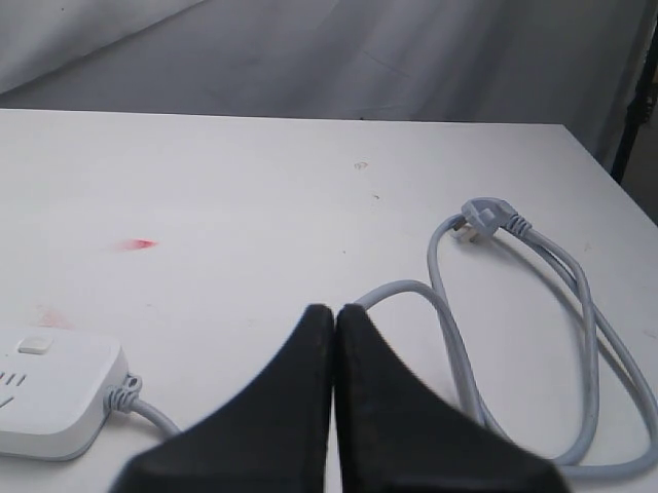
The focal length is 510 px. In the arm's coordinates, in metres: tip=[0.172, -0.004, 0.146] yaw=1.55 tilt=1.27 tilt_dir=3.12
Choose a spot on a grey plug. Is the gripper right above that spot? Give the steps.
Grey plug: at (483, 218)
Spot straight below the gripper: below the picture
Gap right in the picture ~ 0.136 m
Gap up in the picture ~ 0.271 m
Picture right, in the arm's axes = (cos(yaw), sin(yaw)) = (cos(1.55), sin(1.55)) = (0.021, 1.000)
Picture up, in the arm's axes = (-sin(yaw), cos(yaw)) = (-1.000, 0.021)
Move = gap right * picture right + gap up * picture up = 0.136 * (0.021, 1.000) + 0.271 * (-1.000, 0.021) = (-0.268, 0.142) m
New position = tip + move = (0.172, -0.004) + (-0.268, 0.142) = (-0.096, 0.138) m
Distance to move = sqrt((-0.268)**2 + 0.142**2) = 0.303 m
Lined up (within 0.02 m)? 0.303 >= 0.02, so no
